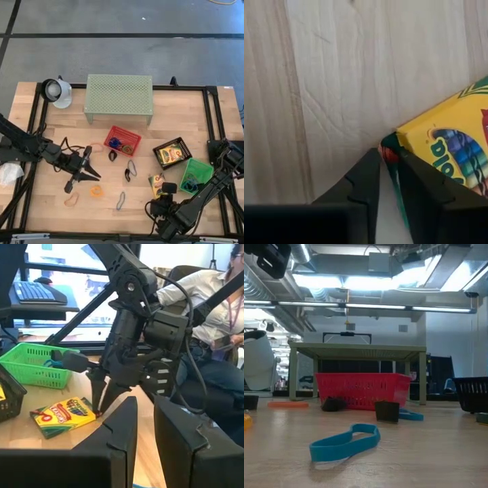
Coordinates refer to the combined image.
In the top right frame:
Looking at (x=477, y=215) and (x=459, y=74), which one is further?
(x=459, y=74)

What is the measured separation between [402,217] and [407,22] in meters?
0.094

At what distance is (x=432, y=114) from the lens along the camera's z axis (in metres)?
0.102

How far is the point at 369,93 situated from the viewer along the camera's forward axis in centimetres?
10.1

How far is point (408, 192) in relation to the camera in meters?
0.088

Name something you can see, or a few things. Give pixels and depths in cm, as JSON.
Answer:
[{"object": "yellow-and-green cardboard crayon box", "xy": [480, 146], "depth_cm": 10.7}]

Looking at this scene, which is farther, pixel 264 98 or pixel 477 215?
pixel 264 98

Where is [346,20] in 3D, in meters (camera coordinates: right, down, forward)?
(-0.008, -0.044, 0.096)

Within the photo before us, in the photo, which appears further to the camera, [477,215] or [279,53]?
[279,53]

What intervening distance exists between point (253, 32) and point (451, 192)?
3.57 inches

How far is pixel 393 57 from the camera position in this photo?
10.3 cm

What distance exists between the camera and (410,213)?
0.085 m

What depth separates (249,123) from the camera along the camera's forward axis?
0.283ft

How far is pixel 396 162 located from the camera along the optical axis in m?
0.097

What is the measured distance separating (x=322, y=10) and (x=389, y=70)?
1.54 inches

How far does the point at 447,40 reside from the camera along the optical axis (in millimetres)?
112

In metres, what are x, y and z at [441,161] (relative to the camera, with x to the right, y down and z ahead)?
(0.035, 0.018, 0.100)
